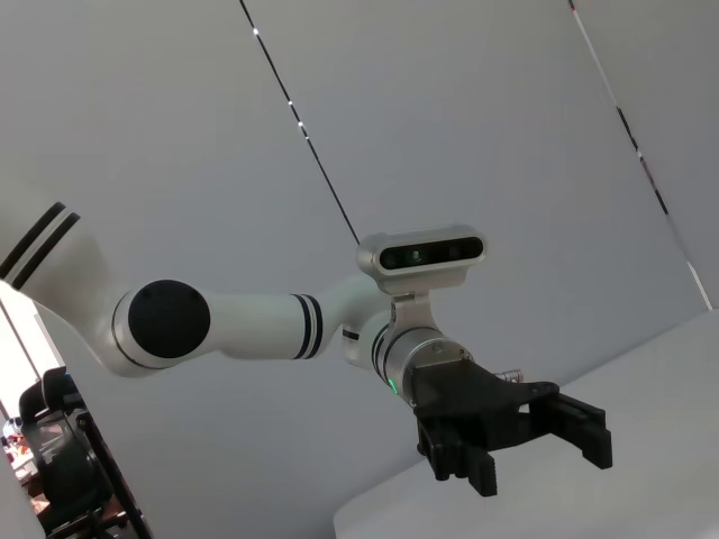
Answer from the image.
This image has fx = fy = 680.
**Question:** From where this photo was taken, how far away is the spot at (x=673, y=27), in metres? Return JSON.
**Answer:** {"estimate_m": 0.79}

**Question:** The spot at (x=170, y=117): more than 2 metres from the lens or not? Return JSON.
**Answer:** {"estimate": false}

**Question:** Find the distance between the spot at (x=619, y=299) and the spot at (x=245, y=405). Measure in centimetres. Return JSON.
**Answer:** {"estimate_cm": 54}

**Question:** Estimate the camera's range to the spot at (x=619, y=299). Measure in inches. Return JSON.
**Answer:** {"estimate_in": 38}

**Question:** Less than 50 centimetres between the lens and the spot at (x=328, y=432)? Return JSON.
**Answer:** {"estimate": false}

